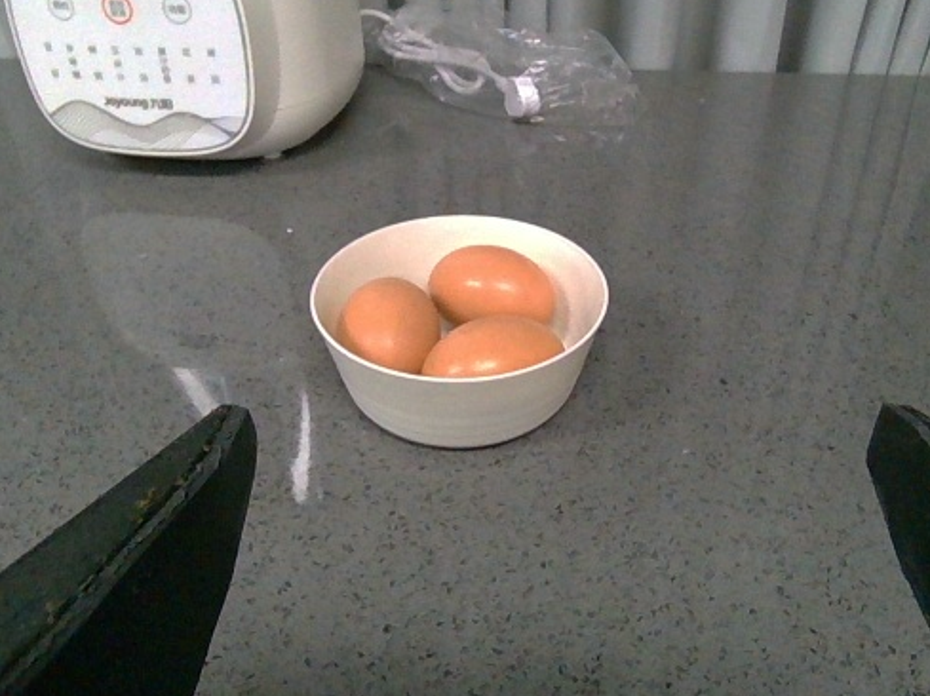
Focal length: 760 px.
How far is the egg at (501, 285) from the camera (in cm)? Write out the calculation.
True size ≈ 5.5 cm
Opposite edges: (428, 284), (554, 286)
Apparent size = √((554 - 428)² + (286 - 284)²) = 126 px
Depth = focal length × true size / apparent size = 760 × 5.5 / 126 = 33.2 cm
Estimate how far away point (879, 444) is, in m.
0.099
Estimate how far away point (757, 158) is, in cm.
53.4
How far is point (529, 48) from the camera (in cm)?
60.5
